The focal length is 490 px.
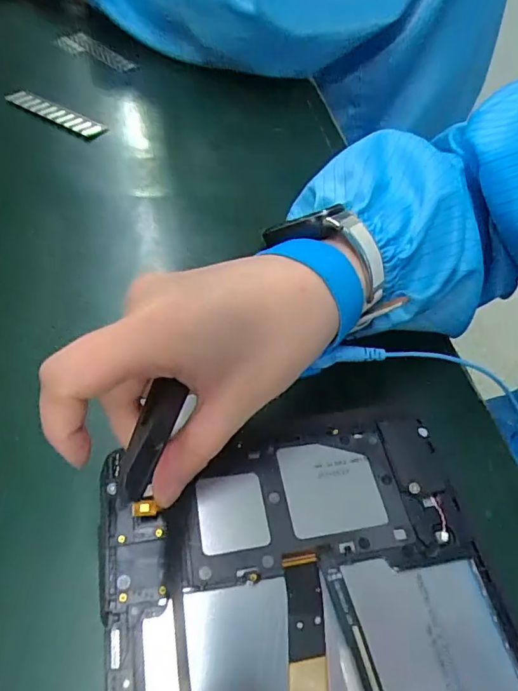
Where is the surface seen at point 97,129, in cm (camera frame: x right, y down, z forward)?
(-13.8, -18.4, 42.1)

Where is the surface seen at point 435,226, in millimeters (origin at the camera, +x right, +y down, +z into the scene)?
(84, -57, 236)

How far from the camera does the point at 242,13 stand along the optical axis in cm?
43.4

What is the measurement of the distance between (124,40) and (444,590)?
22.97 inches

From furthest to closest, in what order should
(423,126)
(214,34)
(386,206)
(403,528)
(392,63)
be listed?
(423,126), (392,63), (214,34), (386,206), (403,528)

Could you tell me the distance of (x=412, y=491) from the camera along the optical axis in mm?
218

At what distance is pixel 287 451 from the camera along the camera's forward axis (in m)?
0.228

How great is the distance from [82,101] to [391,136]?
0.419 meters

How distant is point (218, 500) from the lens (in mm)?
211

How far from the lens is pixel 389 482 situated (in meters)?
0.222

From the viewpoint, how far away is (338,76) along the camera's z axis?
515 millimetres

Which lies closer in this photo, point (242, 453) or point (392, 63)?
point (242, 453)

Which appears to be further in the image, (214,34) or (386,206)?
(214,34)

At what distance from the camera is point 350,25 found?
0.447m

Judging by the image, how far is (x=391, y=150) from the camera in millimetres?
254

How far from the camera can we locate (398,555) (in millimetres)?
202

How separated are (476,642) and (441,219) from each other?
17.9 cm

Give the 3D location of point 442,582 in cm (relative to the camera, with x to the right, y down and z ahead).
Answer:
(7.3, 9.5, 19.7)

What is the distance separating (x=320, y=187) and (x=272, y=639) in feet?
0.669

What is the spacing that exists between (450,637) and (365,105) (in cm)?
55.0

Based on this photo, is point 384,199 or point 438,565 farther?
point 384,199

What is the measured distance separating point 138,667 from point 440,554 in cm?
12.4

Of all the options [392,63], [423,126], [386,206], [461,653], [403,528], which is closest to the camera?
[461,653]
